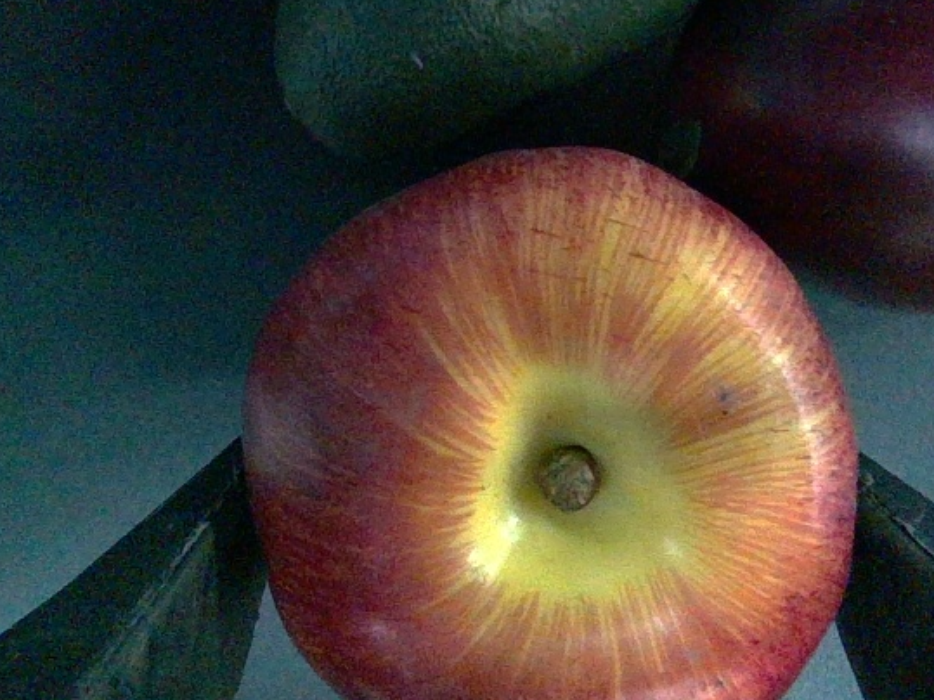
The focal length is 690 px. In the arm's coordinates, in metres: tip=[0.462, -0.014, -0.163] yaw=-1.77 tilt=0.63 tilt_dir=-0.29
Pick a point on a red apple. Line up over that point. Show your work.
Red apple: pixel (553, 442)
Where the gripper would land: (537, 448)
Offset right in the image: about -0.003 m
Offset up in the image: about 0.005 m
Image right, in the arm's axes = (cos(yaw), sin(yaw)) = (cos(-1.77), sin(-1.77)) = (-0.198, -0.980)
Image up, in the arm's axes = (-sin(yaw), cos(yaw)) = (0.980, -0.198)
Move = offset right * image right + offset up * image up = -0.003 * (-0.198, -0.980) + 0.005 * (0.980, -0.198) = (0.005, 0.002) m
Goal = tip + move = (0.462, -0.014) + (0.005, 0.002) = (0.467, -0.012) m
Length of the move = sqrt(0.005^2 + 0.002^2) = 0.005 m
Lined up already (within 0.02 m)? 0.005 < 0.02, so yes
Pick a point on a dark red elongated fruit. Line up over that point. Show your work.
Dark red elongated fruit: pixel (874, 96)
Where the gripper would land: (537, 448)
Offset right in the image: about 0.041 m
Offset up in the image: about 0.048 m
Image right, in the arm's axes = (cos(yaw), sin(yaw)) = (cos(-1.77), sin(-1.77)) = (-0.198, -0.980)
Image up, in the arm's axes = (-sin(yaw), cos(yaw)) = (0.980, -0.198)
Move = offset right * image right + offset up * image up = 0.041 * (-0.198, -0.980) + 0.048 * (0.980, -0.198) = (0.039, -0.050) m
Goal = tip + move = (0.462, -0.014) + (0.039, -0.050) = (0.501, -0.064) m
Length of the move = sqrt(0.039^2 + (-0.050)^2) = 0.063 m
Lined up already (within 0.02 m)? 0.063 >= 0.02, so no
